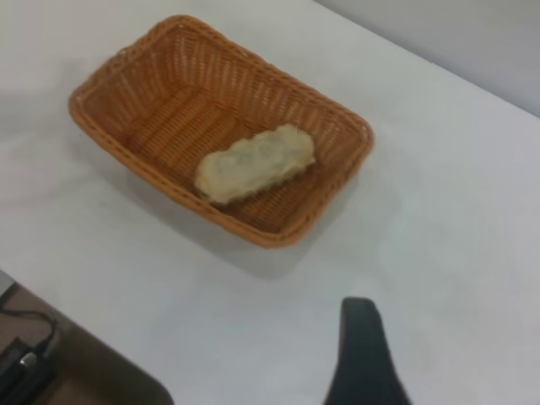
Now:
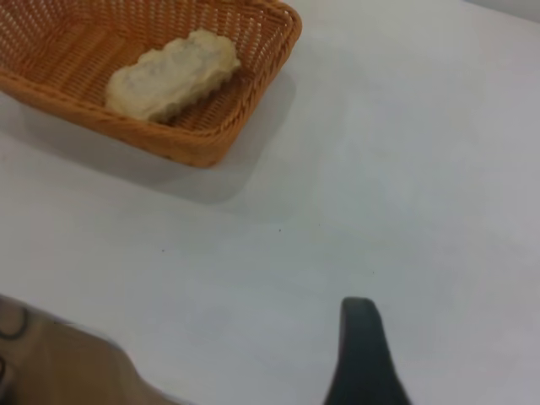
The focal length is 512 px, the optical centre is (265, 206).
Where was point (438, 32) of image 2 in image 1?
[502, 149]
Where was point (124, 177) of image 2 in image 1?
[198, 242]
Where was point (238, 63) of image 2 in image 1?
[313, 160]
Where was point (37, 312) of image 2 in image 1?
[111, 350]
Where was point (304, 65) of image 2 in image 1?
[371, 161]
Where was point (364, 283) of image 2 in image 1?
hidden
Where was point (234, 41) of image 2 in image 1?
[313, 136]
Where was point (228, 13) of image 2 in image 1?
[312, 114]
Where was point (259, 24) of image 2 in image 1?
[337, 129]
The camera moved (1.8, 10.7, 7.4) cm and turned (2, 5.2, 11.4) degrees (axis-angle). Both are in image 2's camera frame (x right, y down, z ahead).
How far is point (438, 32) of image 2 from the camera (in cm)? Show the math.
Match in image 1: (502, 149)
Lens distortion: small
With the camera's turn undone = (502, 149) rotated by (-2, -5.2, -11.4) degrees = (434, 129)
Shift in y = 129 − 32 = 97 px
Pixels from centre = 129 − 206 = -77 px
Depth = (focal length × move down − pixels from centre × move ahead) ÷ shift = (512 × 10.7 − (-77) × 7.4) ÷ 97 = (5478.4 − (-569.8)) ÷ 97 = 6048.2 ÷ 97 = 62.4 cm
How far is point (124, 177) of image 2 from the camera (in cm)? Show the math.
Match in image 1: (198, 242)
Lens distortion: small
With the camera's turn undone = (198, 242) rotated by (-2, -5.2, -11.4) degrees = (160, 278)
Shift in y = 278 − 177 = 101 px
Pixels from centre = 278 − 206 = 72 px
Depth = (focal length × move down − pixels from centre × move ahead) ÷ shift = (512 × 10.7 − 72 × 7.4) ÷ 101 = (5478.4 − 532.8) ÷ 101 = 4945.6 ÷ 101 = 49.0 cm
